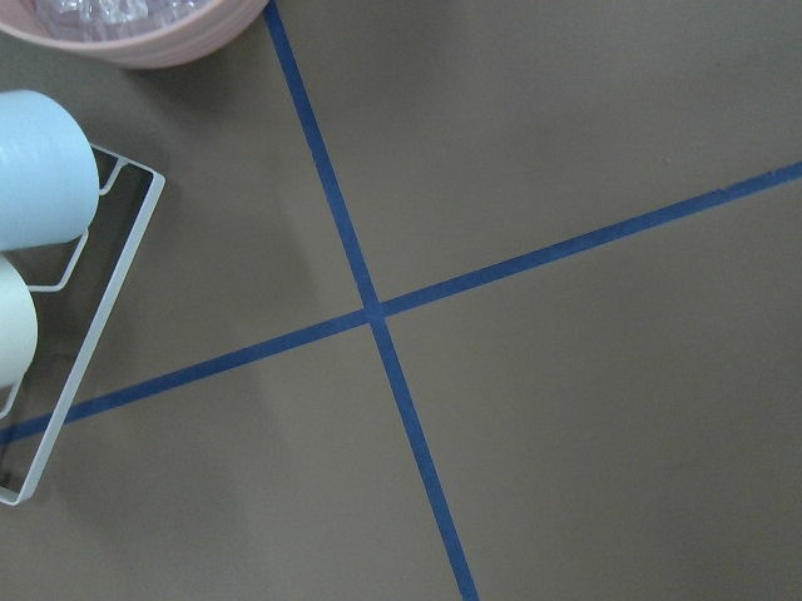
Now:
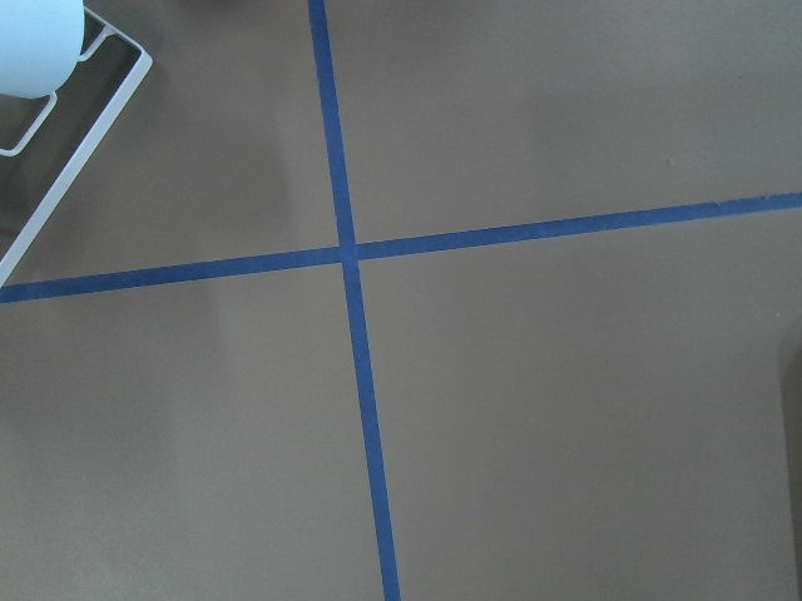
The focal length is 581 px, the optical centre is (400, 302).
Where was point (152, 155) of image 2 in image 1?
[180, 262]
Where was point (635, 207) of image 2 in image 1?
[641, 210]
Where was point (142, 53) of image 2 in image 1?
[154, 174]
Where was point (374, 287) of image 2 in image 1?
[404, 340]
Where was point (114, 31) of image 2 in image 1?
[127, 162]
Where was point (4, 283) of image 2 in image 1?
[72, 402]
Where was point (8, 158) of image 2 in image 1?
[55, 293]
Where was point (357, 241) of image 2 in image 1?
[380, 300]
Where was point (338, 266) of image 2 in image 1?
[367, 326]
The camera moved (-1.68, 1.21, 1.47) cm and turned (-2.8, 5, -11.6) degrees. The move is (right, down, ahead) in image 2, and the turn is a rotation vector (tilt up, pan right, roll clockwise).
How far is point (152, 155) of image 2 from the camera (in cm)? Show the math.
In image 1: (180, 262)
Lens distortion: small
Corrected for the turn = (180, 262) rotated by (2.8, -5, 11.6) degrees = (135, 181)
Shift in y = 181 - 155 = 26 px
Pixels from centre = 181 - 302 = -121 px
Depth = (focal length × move down - pixels from centre × move ahead) / shift = (581 × 1.21 - (-121) × 1.47) / 26 = (703.01 - (-177.87)) / 26 = 880.88 / 26 = 33.9 cm
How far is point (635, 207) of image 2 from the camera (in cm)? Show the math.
In image 1: (641, 210)
Lens distortion: small
Corrected for the turn = (641, 210) rotated by (2.8, -5, 11.6) degrees = (601, 229)
Shift in x = 601 - 635 = -34 px
Pixels from centre = 601 - 400 = 201 px
Depth = (focal length × move right - pixels from centre × move ahead) / shift = (581 × (-1.68) - 201 × 1.47) / (-34) = (-976.08 - 295.47) / (-34) = -1271.55 / (-34) = 37.4 cm
